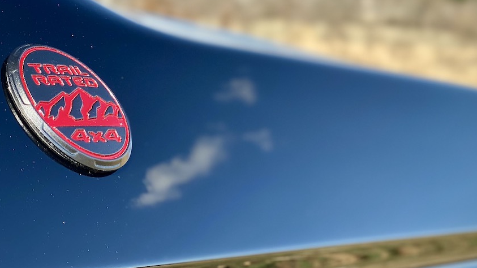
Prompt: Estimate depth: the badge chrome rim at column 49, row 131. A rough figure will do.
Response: 46 cm

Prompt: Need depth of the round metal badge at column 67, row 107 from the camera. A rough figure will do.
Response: 46 cm

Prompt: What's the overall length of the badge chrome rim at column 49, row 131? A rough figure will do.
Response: 6 cm

